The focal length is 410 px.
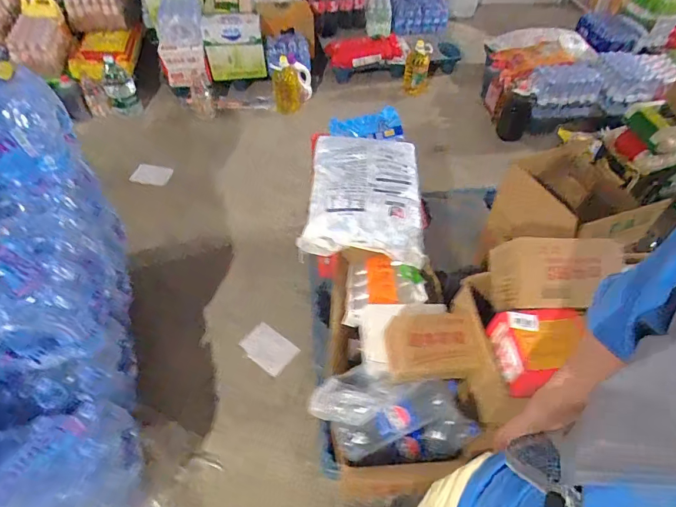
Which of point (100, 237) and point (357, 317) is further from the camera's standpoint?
point (100, 237)

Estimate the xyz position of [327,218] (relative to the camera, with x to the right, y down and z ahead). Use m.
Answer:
(-0.028, -0.108, 1.272)

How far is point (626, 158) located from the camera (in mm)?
1689

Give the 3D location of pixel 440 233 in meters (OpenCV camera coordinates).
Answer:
(0.405, -0.077, 1.591)

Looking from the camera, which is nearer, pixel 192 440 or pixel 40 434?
pixel 40 434

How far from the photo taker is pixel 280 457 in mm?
1532

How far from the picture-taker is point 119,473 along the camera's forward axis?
105.4 cm

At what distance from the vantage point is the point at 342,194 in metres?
1.306

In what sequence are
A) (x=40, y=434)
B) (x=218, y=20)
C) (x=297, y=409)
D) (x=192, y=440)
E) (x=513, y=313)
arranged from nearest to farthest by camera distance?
(x=513, y=313)
(x=40, y=434)
(x=192, y=440)
(x=297, y=409)
(x=218, y=20)

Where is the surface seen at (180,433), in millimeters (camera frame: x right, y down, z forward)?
(-525, 603, 1405)

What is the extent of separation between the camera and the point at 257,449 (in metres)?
1.503

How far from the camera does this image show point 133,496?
42.54 inches

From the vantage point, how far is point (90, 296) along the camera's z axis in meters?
1.160

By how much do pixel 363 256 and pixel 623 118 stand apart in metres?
1.327

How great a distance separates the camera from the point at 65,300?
1.049m

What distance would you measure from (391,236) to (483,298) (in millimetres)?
347

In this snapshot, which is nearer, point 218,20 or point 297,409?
point 297,409

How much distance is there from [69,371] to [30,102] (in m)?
0.736

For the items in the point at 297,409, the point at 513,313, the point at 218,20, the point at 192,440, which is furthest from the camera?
the point at 218,20

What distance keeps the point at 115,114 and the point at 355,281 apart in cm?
204.7

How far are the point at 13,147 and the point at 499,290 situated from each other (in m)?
1.345

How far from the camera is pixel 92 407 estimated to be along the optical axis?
1100 mm

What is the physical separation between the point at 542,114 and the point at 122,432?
230.1 centimetres
